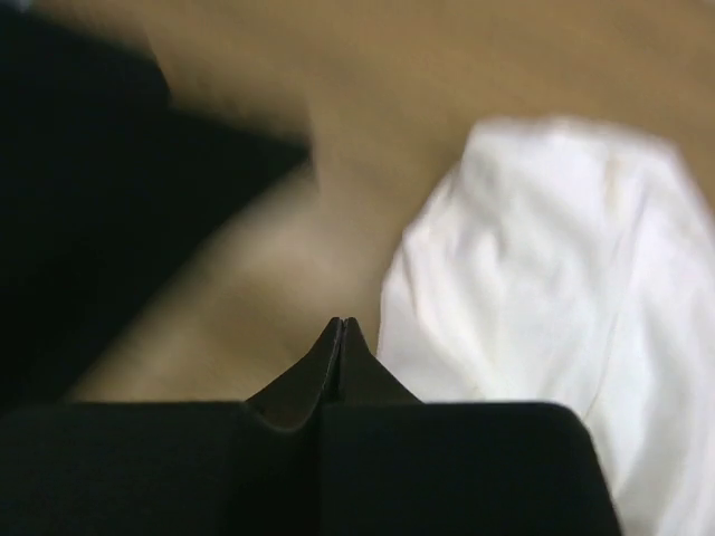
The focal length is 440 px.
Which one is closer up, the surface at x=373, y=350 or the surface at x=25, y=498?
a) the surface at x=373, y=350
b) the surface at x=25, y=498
b
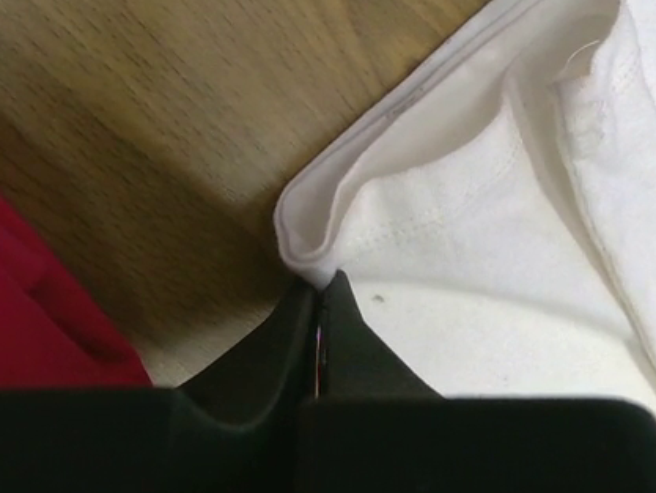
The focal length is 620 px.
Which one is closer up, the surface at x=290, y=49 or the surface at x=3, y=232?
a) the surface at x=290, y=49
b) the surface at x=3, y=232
b
